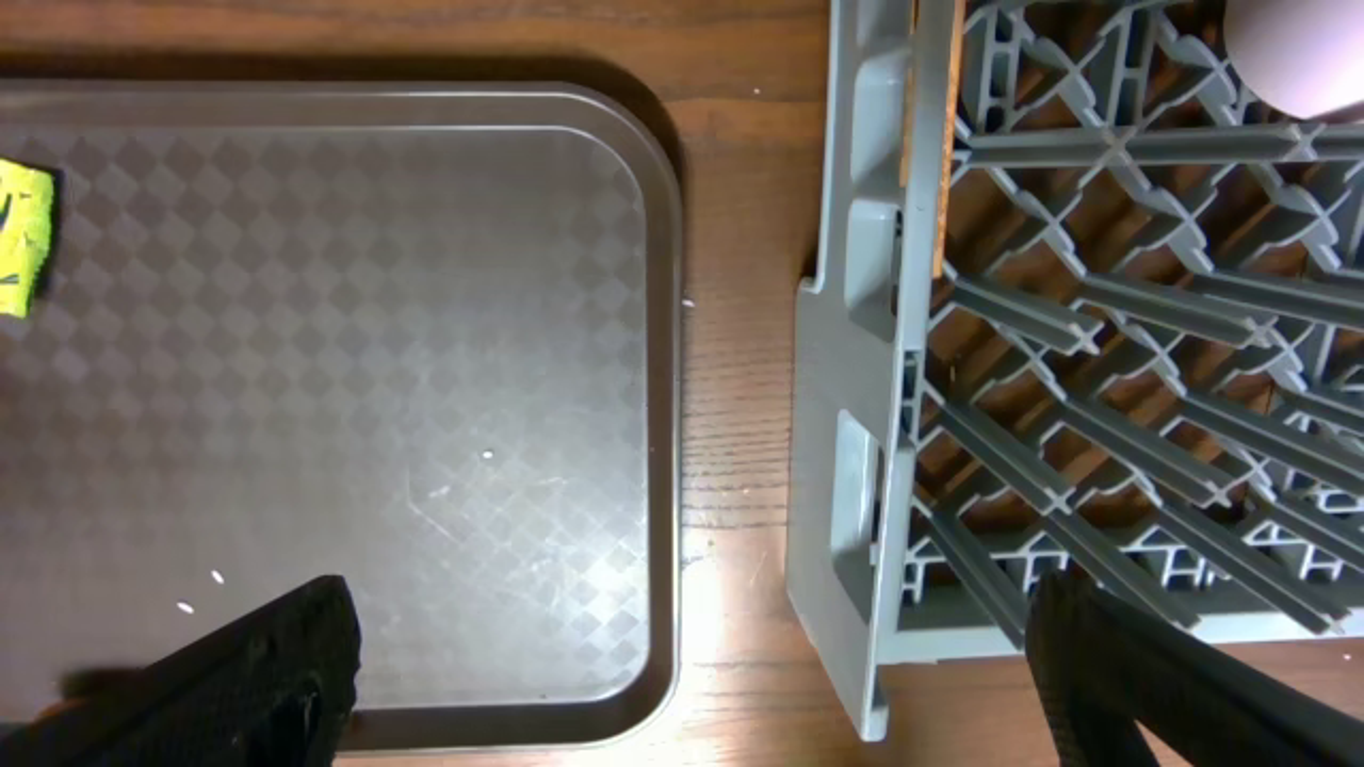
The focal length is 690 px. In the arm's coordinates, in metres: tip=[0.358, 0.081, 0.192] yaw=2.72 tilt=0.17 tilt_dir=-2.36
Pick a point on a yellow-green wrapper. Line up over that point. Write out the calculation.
Yellow-green wrapper: pixel (35, 235)
Going straight down, the gripper lands at: (648, 336)
Offset right in the image: about -0.231 m
Offset up in the image: about 0.042 m
Image right, in the arm's axes = (cos(yaw), sin(yaw)) = (cos(2.72), sin(2.72)) = (-0.912, 0.409)
Image up, in the arm's axes = (-sin(yaw), cos(yaw)) = (-0.409, -0.912)
Move = offset right * image right + offset up * image up = -0.231 * (-0.912, 0.409) + 0.042 * (-0.409, -0.912) = (0.193, -0.133) m
Target = tip + move = (0.358, 0.081) + (0.193, -0.133) = (0.551, -0.052) m
Distance to move = sqrt(0.193^2 + (-0.133)^2) = 0.234 m
Lined up already (within 0.02 m)? 0.234 >= 0.02, so no
